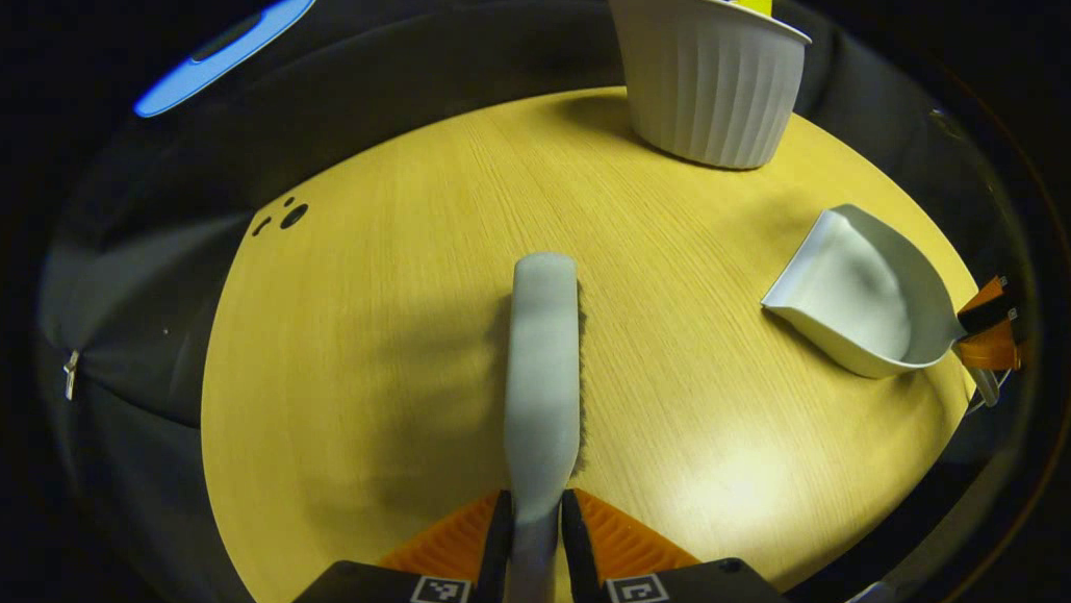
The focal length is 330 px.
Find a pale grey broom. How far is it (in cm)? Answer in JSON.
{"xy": [540, 381], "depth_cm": 14.7}
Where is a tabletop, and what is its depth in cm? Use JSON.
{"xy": [294, 215], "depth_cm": 38.4}
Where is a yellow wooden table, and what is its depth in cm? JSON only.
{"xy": [361, 360], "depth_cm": 25.0}
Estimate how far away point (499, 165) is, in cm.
33.0
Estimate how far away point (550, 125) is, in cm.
35.8
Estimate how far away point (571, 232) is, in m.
0.27
